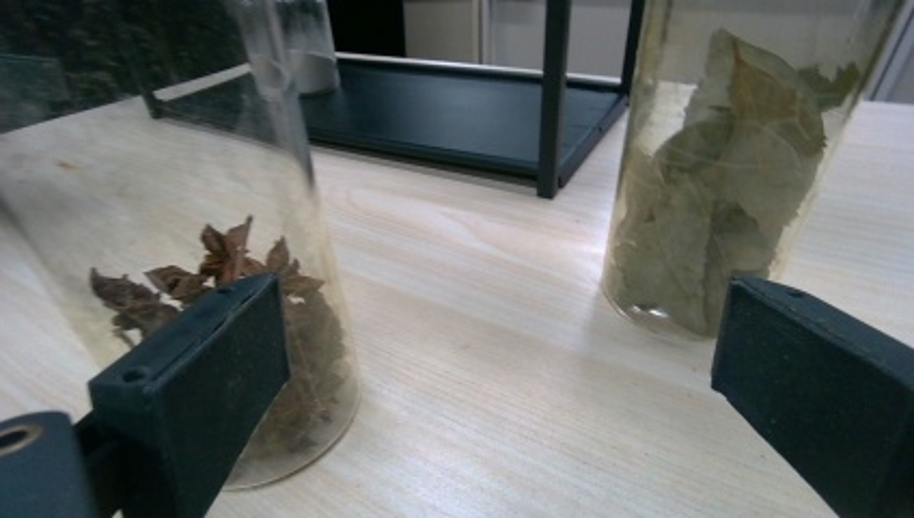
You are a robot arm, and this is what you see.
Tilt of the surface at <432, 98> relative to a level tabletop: 1°
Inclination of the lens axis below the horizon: 35°
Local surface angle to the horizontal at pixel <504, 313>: 0°
